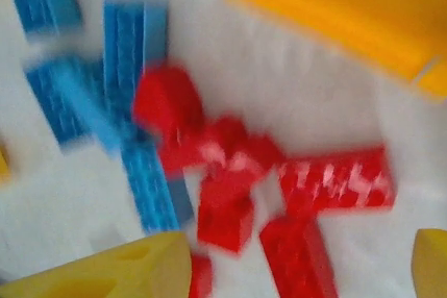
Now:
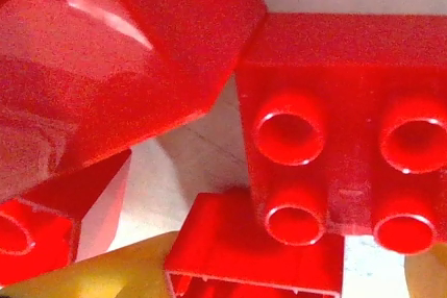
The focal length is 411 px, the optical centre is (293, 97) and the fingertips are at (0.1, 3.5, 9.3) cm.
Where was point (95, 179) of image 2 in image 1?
[244, 208]
